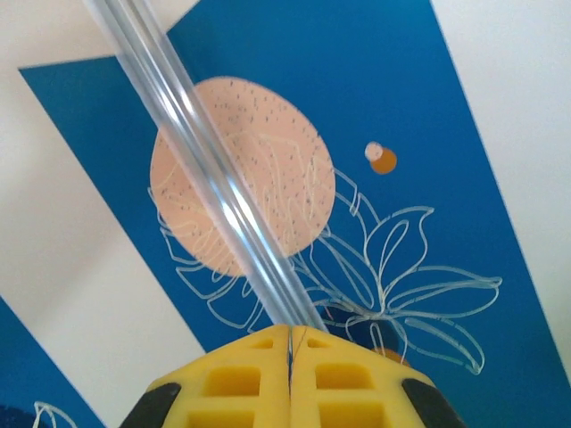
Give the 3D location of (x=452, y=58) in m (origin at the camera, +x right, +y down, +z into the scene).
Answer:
(0.130, -0.122, 0.272)

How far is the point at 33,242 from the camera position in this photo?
0.28 metres

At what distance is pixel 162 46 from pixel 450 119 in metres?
0.30

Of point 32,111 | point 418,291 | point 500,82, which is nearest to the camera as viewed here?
point 500,82

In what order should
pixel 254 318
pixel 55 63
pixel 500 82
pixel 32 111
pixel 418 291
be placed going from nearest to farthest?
pixel 500 82, pixel 32 111, pixel 55 63, pixel 418 291, pixel 254 318

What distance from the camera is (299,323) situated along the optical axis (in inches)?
17.90

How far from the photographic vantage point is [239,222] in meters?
0.42

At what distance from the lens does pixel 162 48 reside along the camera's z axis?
1.231 feet

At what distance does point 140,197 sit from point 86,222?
0.192 feet

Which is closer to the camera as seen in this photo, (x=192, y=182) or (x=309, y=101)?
(x=309, y=101)

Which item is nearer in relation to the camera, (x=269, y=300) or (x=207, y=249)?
(x=207, y=249)

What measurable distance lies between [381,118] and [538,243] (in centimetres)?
17.6

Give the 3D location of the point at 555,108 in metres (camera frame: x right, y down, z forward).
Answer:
(0.199, -0.078, 0.257)

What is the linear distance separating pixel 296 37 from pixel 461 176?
0.20m

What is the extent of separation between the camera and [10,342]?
0.824 feet

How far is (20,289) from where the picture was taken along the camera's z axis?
0.860 feet

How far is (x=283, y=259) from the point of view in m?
0.45

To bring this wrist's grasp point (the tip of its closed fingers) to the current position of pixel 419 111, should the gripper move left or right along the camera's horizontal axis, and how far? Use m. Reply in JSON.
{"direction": "right", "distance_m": 0.113}

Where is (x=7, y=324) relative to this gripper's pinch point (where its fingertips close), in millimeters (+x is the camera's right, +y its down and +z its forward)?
(-205, 46, 160)

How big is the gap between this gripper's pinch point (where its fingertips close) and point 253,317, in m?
0.35

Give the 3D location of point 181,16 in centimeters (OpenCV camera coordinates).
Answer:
(-10.8, -20.4, 36.1)

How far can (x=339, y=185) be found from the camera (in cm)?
36.9

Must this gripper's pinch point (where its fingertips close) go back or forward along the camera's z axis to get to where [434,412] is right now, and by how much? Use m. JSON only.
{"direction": "back", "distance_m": 0.036}

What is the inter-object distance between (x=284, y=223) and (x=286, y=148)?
0.312ft

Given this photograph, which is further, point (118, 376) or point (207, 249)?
point (207, 249)

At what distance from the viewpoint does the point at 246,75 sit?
0.36m

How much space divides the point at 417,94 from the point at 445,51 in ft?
0.12
